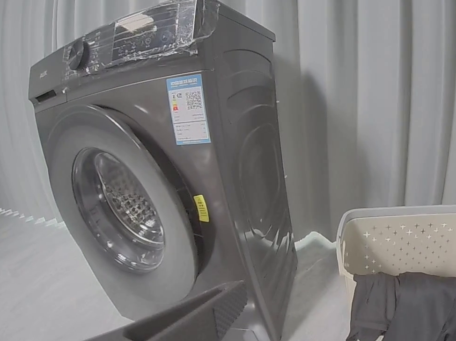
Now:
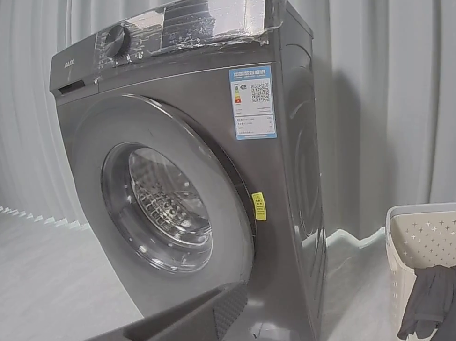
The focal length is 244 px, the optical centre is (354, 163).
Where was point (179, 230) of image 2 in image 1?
[142, 229]
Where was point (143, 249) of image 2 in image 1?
[110, 245]
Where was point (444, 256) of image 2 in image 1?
[408, 261]
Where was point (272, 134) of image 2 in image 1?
[206, 139]
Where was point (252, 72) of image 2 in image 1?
[185, 81]
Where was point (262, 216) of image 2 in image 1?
[205, 218]
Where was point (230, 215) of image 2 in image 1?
[174, 216]
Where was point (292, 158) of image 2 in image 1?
[232, 161]
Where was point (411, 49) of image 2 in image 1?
[380, 49]
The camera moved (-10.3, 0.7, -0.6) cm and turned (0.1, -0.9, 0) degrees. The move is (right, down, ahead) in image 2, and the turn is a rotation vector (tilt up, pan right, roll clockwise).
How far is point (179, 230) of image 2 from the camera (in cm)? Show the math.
Match in image 1: (142, 229)
Lens distortion: too large to triangulate
Estimated depth ~ 50.8 cm
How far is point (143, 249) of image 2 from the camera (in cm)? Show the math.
Match in image 1: (110, 245)
Lens distortion: too large to triangulate
Estimated depth ~ 44.7 cm
